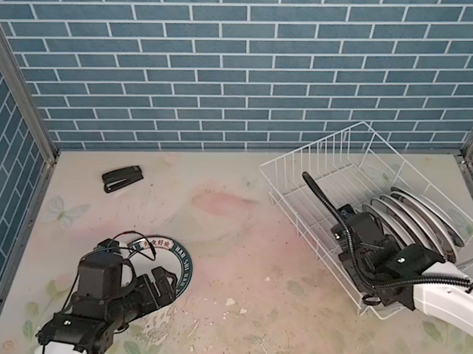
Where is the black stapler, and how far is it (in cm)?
(115, 180), 113.0 cm
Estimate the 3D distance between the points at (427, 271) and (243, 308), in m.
0.46
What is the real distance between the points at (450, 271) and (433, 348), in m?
0.40
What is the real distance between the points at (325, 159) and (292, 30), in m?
0.34
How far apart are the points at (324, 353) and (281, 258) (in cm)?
23.9
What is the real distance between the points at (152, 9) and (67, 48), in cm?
23.2
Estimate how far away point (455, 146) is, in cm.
126.9
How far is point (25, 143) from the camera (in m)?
1.16
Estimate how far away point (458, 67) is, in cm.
106.8
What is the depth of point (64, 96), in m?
1.13
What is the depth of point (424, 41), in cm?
101.0
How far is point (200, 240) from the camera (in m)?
1.05
